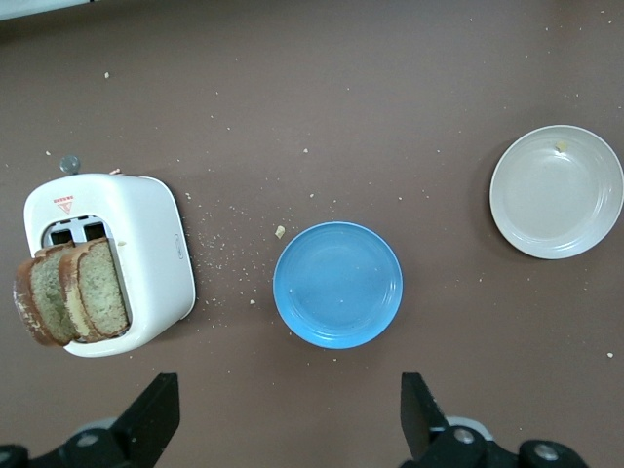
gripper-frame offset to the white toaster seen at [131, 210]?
21 centimeters left, 7 centimeters up and 30 centimeters forward
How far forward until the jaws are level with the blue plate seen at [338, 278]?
43 centimeters
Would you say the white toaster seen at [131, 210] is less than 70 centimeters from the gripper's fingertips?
yes
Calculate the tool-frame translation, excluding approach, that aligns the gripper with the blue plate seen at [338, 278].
5 centimeters right and 4 centimeters down
